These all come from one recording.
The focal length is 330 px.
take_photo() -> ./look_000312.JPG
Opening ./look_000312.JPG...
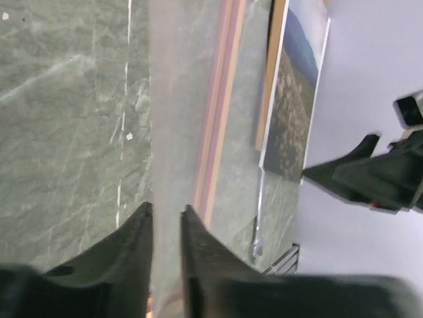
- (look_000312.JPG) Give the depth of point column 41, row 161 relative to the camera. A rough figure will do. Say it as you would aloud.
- two hundred twelve millimetres
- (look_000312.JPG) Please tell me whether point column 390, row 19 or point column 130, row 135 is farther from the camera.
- point column 390, row 19
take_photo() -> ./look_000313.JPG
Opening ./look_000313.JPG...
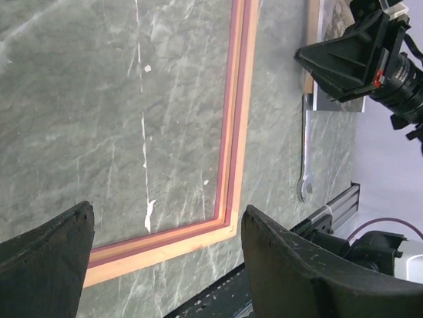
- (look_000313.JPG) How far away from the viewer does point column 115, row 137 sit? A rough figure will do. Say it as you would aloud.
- two hundred seventy-two millimetres
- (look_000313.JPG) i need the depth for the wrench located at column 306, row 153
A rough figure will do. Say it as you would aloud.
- five hundred sixty-four millimetres
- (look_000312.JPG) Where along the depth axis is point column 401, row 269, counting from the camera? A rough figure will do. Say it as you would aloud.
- seven hundred fifty millimetres
